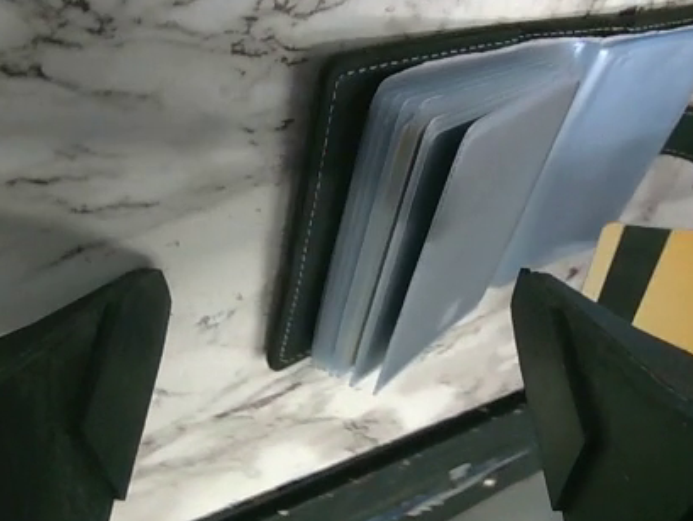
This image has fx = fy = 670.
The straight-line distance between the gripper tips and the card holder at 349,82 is 4.5 cm.
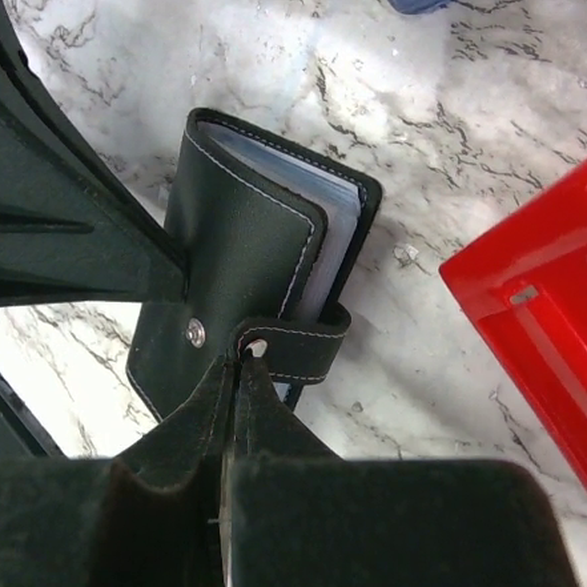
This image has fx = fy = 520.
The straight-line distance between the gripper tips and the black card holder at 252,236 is 3.8 cm.
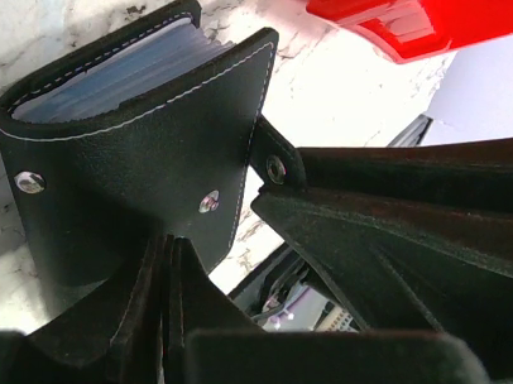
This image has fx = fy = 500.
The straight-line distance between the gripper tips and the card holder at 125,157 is 4.3 cm.
